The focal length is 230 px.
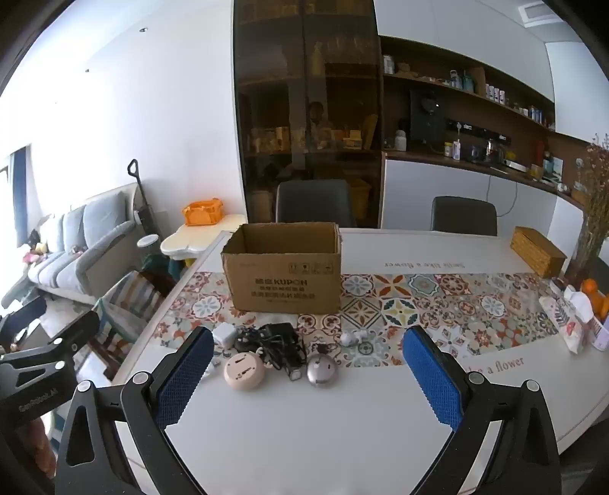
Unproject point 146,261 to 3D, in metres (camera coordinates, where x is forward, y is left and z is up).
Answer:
(0.598, 0.497, 0.002)

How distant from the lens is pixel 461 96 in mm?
1077

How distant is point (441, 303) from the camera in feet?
1.628

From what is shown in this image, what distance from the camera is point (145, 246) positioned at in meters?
1.373

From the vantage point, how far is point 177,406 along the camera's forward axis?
6.6cm

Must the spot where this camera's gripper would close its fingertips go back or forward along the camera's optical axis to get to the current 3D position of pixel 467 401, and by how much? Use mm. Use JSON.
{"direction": "back", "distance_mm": 75}

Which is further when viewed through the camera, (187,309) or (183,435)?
(187,309)

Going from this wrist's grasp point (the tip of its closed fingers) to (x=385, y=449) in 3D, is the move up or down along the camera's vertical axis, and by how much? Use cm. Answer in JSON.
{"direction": "down", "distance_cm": 23.0}

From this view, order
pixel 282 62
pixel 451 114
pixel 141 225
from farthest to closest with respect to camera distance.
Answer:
pixel 141 225, pixel 451 114, pixel 282 62

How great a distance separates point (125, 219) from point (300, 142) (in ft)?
5.737

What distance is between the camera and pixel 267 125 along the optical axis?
1203mm

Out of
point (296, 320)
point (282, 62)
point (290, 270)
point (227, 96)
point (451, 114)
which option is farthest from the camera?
point (227, 96)

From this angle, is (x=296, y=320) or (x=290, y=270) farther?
(x=296, y=320)

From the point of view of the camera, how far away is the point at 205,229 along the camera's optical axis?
62.15 inches

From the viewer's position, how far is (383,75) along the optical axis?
3.252 ft

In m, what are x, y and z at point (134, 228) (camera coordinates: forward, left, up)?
(1.666, 1.554, 0.303)

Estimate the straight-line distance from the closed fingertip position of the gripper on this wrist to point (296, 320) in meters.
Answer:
0.364

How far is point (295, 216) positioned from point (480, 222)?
87.7 centimetres

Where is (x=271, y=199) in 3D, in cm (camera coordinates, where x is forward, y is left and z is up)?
(148.3, 24.1, 41.0)

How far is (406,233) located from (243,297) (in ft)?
2.098

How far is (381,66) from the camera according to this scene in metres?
0.918

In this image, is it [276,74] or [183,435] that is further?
[276,74]

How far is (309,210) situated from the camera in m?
1.130

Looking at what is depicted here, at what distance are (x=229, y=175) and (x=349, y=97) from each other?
3.449 ft

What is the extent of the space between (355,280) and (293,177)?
100.7 cm

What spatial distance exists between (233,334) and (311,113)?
124.1cm

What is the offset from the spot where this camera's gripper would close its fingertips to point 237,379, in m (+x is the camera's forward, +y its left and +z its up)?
(0.200, 0.113, -0.150)
